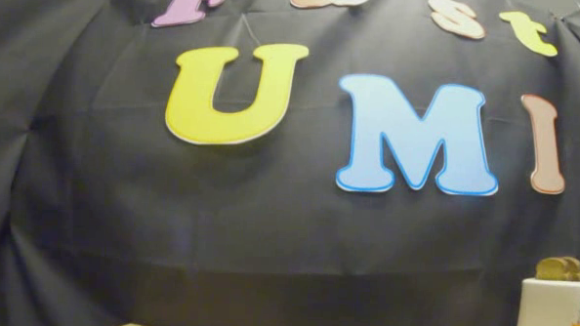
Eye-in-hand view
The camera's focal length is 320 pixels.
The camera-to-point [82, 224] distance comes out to 63.1 centimetres.
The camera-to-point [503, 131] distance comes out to 66.8 centimetres.
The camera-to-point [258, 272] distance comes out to 59.5 centimetres.
